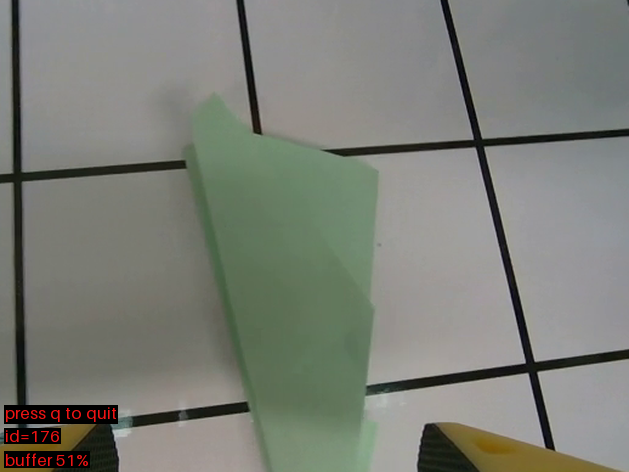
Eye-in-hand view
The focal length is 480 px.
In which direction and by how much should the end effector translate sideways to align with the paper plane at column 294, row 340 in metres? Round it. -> right 0.01
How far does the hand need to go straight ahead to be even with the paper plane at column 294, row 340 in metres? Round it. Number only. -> 0.09
